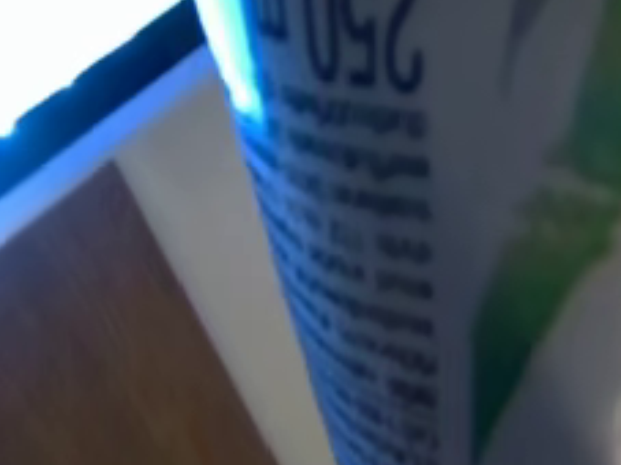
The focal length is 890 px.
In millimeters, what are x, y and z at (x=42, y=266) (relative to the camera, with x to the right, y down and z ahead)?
(-62, 9, 232)

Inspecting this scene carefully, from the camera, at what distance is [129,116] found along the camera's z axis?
128mm

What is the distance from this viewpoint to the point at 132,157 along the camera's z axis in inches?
9.73

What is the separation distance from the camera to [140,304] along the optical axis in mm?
265

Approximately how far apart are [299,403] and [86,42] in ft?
0.651

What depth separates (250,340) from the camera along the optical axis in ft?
0.935

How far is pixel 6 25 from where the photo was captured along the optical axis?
117mm

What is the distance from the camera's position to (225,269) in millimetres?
265

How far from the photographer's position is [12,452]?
228 mm

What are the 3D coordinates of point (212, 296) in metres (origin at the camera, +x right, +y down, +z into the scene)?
(-0.027, 0.020, 0.277)

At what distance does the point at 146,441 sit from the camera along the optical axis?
27.2 centimetres

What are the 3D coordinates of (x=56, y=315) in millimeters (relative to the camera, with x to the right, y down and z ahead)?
(-60, 21, 238)

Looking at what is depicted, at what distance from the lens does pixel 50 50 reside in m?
0.121
